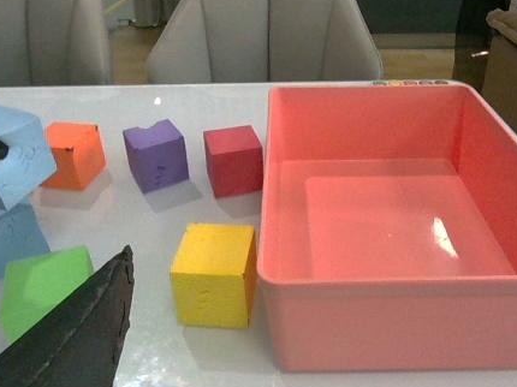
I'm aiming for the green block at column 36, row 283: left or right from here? left
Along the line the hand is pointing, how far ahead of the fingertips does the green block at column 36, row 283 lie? approx. 188 millimetres
